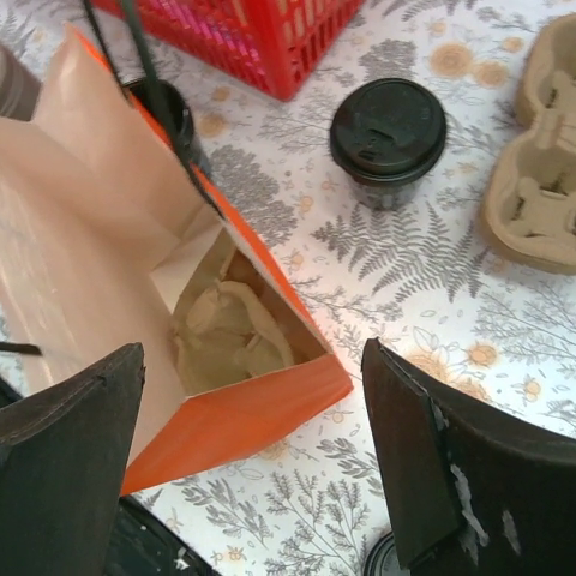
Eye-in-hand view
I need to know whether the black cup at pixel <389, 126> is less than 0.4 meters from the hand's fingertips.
Yes.
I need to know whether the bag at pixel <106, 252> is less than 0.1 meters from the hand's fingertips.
No.
